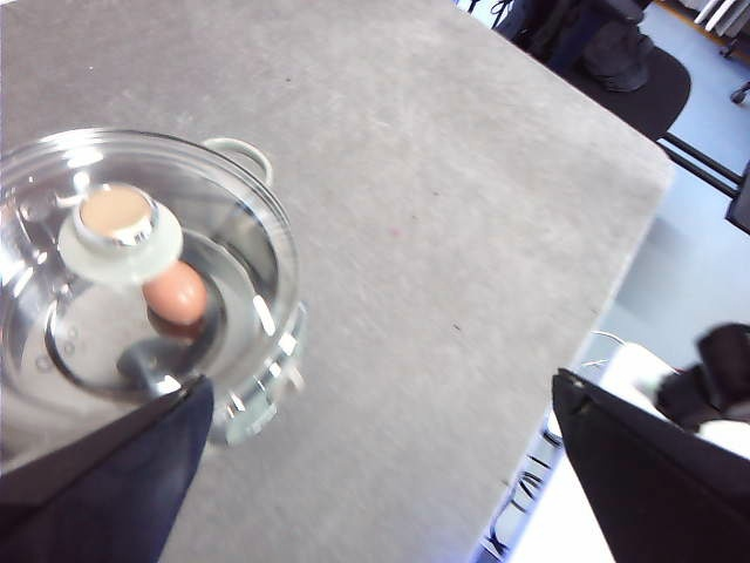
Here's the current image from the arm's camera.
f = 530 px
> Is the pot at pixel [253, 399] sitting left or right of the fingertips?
Left
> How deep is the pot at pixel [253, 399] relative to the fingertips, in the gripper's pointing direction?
About 20.2 centimeters
